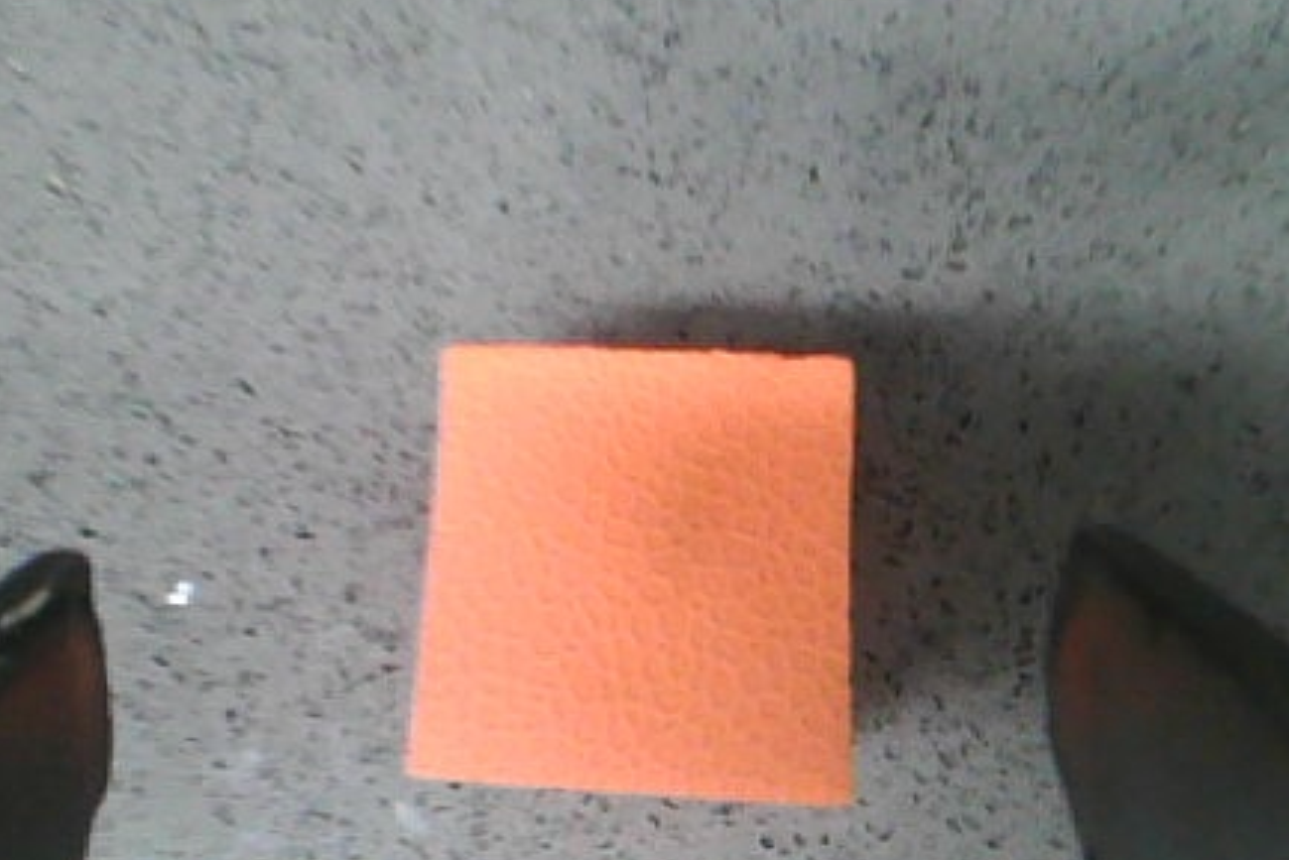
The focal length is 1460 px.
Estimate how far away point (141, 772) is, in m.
0.262
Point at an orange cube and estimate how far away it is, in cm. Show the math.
Position in the image: (638, 522)
Endpoints: (630, 790), (656, 348)
Span in pixels = sqrt((656 - 630)^2 + (790 - 348)^2) = 443 px
Actual span ≈ 5.9 cm
Depth = focal length * actual span / span in pixels = 1460 * 5.9 / 443 = 19.4 cm
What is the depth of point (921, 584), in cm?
25.7
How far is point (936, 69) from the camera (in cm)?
27.9
